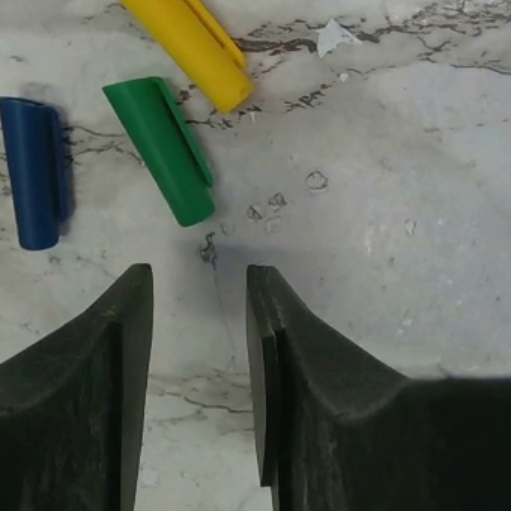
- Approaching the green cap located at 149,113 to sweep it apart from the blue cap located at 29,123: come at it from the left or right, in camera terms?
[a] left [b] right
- [a]
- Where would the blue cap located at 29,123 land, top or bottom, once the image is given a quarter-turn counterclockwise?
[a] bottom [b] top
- [a]
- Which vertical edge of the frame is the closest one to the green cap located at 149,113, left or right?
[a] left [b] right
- [a]
